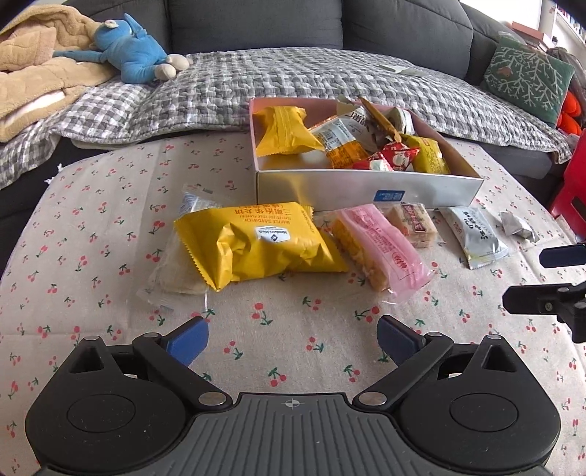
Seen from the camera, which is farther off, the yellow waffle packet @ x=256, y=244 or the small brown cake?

the small brown cake

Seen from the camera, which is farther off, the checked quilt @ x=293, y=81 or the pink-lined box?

the checked quilt

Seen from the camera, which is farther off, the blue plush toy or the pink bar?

the blue plush toy

